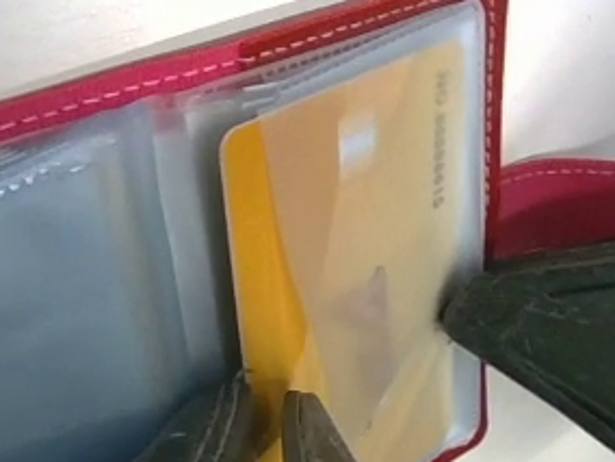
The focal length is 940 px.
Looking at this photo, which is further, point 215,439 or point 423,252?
point 423,252

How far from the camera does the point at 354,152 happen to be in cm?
15.2

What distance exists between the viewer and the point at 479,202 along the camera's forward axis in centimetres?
18.3

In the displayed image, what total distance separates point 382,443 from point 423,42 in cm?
7.6

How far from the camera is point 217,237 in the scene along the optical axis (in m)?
0.142

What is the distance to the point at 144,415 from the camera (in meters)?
0.138

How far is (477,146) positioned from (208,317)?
0.064 metres

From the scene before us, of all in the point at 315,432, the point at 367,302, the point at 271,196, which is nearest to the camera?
the point at 315,432

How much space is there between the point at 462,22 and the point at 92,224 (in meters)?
0.078

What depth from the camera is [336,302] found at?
0.159 meters

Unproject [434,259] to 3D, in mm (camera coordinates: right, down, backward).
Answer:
(24, 6, -176)

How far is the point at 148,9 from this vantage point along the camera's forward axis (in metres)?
0.128

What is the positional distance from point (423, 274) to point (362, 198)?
0.026 m

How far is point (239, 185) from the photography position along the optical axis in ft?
0.449

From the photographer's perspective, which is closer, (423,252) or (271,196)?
(271,196)

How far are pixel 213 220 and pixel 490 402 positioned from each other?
0.104 metres

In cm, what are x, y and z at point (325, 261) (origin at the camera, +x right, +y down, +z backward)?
(0.3, 0.5, -15.5)

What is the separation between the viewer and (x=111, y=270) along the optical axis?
127 millimetres

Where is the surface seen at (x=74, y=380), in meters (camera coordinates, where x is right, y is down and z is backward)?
(-0.032, 0.021, -0.128)

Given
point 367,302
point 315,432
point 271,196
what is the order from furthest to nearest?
point 367,302 > point 271,196 > point 315,432

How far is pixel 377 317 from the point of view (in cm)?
16.8

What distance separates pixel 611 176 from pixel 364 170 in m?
0.062
